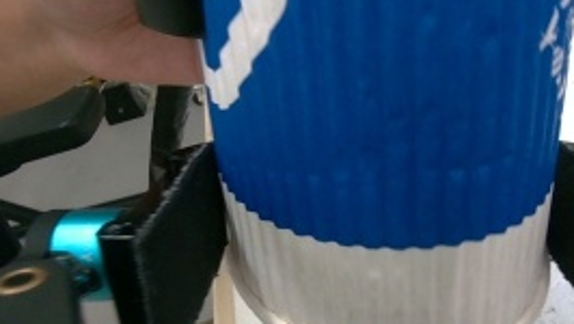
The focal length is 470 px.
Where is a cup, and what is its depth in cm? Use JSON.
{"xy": [380, 135], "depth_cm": 7.0}
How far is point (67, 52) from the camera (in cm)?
20.6
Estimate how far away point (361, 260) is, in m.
0.080
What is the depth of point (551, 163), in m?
0.086
